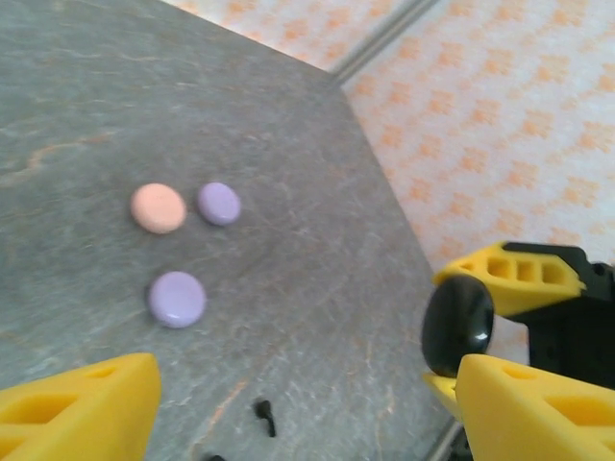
Q1. distance camera the spot at pixel <417, 274>
A1. ~70.9 centimeters

Q2. distance camera the spot at pixel <346, 123>
A2. ~79.1 centimeters

Q3. distance camera the peach case seen at <158, 206>
A3. ~34.5 centimeters

Q4. distance camera the spot at pixel <363, 294>
A4. ~55.4 centimeters

